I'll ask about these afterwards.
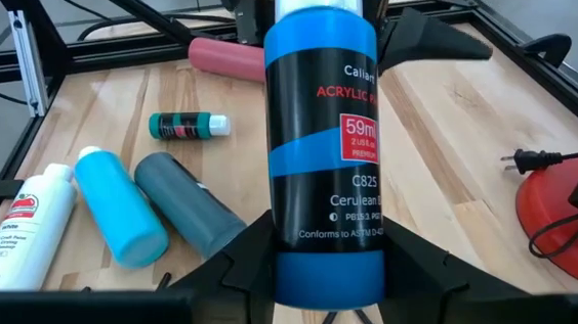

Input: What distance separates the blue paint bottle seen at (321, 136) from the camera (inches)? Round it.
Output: The camera is 3 inches from the blue paint bottle seen at (321, 136).
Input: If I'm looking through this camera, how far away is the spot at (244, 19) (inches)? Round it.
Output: The spot at (244, 19) sits about 24 inches away.
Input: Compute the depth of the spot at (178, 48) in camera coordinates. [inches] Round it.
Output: Somewhere near 23 inches.
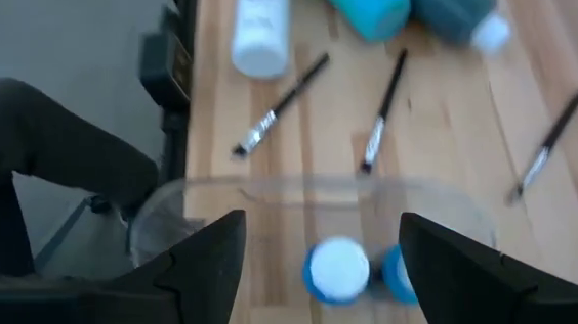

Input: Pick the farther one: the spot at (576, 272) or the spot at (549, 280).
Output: The spot at (576, 272) lies farther out.
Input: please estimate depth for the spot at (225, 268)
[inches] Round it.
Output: Around 3 inches.
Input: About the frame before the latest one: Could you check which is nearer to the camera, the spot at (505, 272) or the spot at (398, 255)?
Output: That would be the spot at (398, 255).
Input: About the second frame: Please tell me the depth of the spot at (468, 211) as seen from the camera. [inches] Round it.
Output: Around 10 inches.
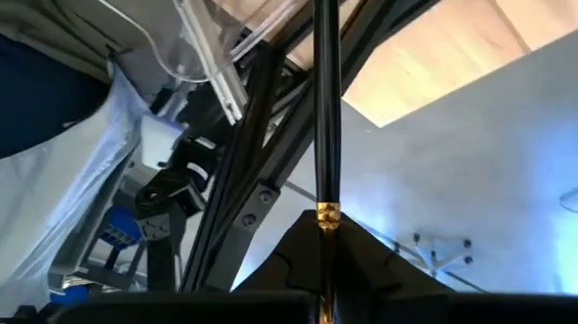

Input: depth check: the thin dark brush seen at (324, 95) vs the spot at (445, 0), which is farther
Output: The farther one is the spot at (445, 0).
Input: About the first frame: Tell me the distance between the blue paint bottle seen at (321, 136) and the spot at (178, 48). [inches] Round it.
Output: That's roughly 22 inches.
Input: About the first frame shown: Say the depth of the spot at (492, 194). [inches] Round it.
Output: Around 14 inches.
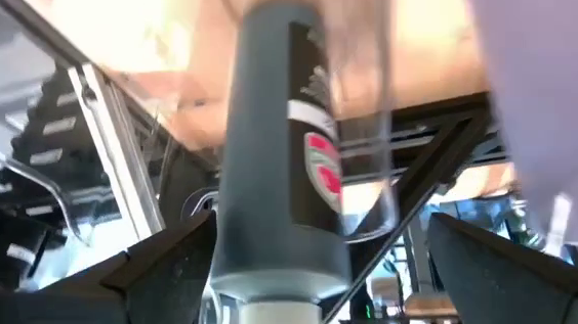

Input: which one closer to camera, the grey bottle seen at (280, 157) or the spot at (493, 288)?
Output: The spot at (493, 288) is in front.
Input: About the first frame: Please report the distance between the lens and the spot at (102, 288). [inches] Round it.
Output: I'd estimate 12 inches.
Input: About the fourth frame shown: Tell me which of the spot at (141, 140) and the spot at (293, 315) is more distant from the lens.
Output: The spot at (141, 140) lies farther out.
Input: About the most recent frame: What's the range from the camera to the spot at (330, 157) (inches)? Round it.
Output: Estimated at 5 inches.
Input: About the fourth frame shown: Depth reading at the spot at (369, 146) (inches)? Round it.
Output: Approximately 10 inches.
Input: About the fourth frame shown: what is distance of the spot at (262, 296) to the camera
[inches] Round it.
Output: Maybe 4 inches.
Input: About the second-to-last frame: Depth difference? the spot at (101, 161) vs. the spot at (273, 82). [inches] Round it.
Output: 19 inches, approximately.
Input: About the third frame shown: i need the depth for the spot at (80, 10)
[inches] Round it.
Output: Roughly 24 inches from the viewpoint.
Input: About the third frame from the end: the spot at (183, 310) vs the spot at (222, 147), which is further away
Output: The spot at (222, 147) is further.
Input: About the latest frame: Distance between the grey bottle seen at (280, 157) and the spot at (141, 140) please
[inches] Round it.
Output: approx 6 inches
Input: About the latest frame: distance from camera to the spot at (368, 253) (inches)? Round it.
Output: Maybe 8 inches.
